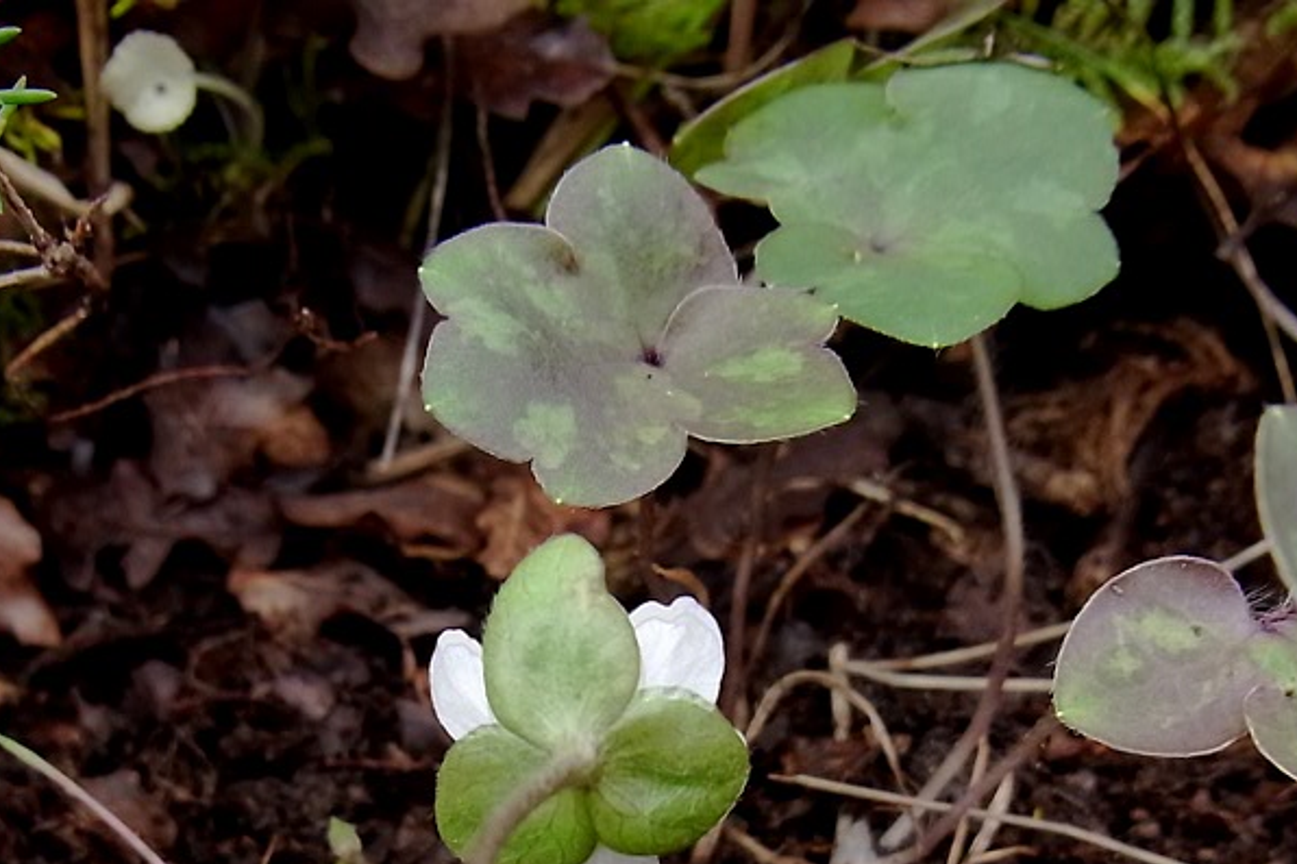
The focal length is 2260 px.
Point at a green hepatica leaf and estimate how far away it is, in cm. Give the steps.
Pixel: (930, 194)
Opposite edges: (699, 181), (1104, 199)
Size in pixels = √((1104 − 699)² + (199 − 181)²) = 405 px
True size ≈ 4.1 cm
Depth = focal length × true size ÷ size in pixels = 2260 × 4.1 ÷ 405 = 22.9 cm
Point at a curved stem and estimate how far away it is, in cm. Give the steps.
Pixel: (1004, 634)
Opposite edges: (925, 856), (986, 334)
Size in pixels = √((986 − 925)² + (856 − 334)²) = 526 px
True size ≈ 5.4 cm
Depth = focal length × true size ÷ size in pixels = 2260 × 5.4 ÷ 526 = 23.2 cm
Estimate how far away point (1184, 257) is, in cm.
27.7
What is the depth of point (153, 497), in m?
0.269
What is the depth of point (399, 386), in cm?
27.6
